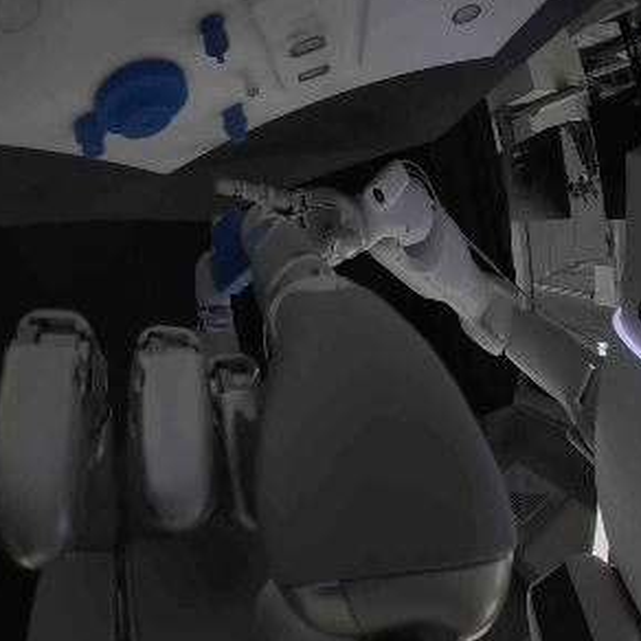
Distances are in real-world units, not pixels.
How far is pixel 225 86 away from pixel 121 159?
0.12 m

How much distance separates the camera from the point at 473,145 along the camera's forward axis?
1.21 meters

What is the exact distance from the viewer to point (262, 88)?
0.712 ft

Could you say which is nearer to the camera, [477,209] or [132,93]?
[132,93]

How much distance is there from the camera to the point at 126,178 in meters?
0.26

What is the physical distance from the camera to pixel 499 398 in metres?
1.38

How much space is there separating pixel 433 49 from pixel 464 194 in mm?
1218

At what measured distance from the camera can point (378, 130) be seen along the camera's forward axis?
444mm

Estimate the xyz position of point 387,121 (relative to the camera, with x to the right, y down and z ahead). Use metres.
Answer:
(0.108, -0.241, 0.411)

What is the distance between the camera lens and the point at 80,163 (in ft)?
0.60

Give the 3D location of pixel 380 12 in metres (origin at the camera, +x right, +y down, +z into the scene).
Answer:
(0.045, -0.160, 0.152)

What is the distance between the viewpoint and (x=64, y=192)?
0.684 feet

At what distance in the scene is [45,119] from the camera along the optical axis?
0.11 meters

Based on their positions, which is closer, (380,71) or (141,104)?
(141,104)

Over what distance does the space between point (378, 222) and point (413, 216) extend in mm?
49

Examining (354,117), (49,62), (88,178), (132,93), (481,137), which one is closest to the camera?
(49,62)

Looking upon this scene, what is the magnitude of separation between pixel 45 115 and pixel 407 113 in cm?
43.4

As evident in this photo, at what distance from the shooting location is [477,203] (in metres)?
1.25

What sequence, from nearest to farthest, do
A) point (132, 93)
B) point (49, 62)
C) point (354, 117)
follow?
1. point (49, 62)
2. point (132, 93)
3. point (354, 117)

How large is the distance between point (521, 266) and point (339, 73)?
2982 mm

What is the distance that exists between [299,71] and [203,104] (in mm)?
80

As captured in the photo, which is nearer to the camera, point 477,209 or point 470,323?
point 470,323

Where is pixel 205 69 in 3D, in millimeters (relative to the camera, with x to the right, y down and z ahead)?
(-73, -138, 161)
